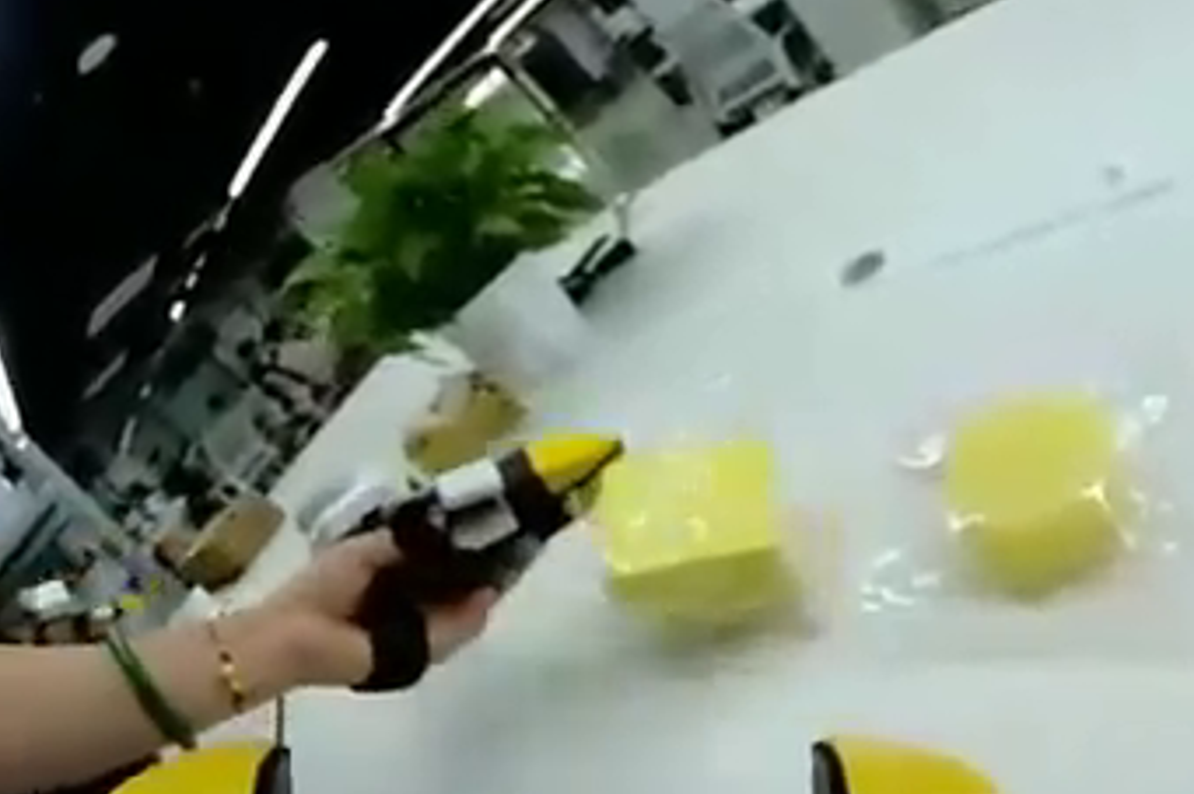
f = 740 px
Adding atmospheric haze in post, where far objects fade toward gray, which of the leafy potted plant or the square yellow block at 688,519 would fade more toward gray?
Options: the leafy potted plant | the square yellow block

the leafy potted plant

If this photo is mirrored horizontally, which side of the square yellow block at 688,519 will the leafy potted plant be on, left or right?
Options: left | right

right

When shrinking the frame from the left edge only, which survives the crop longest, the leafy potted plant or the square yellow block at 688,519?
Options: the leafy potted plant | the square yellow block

the square yellow block

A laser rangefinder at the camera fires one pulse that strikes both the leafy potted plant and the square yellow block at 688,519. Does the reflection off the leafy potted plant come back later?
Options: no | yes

yes

